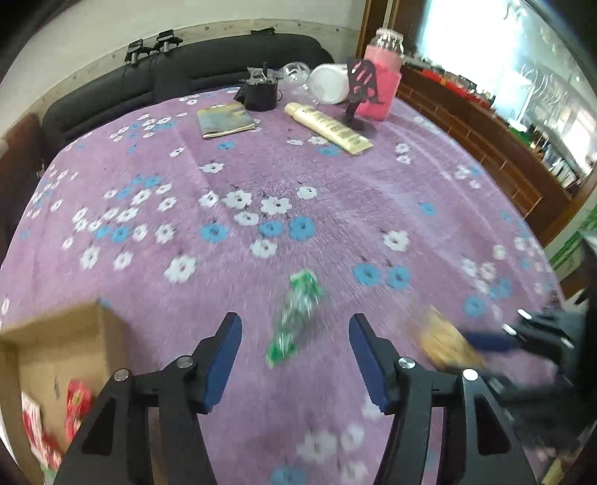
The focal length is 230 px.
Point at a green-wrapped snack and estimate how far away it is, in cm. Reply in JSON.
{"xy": [296, 313], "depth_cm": 15.6}
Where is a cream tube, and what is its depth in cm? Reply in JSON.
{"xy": [328, 129], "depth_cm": 27.7}
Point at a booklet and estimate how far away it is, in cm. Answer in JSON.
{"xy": [224, 121], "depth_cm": 29.2}
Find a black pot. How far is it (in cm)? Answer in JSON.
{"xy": [261, 92], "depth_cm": 30.5}
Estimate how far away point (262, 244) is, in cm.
18.3
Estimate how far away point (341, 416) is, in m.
0.120
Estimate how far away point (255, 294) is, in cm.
16.2
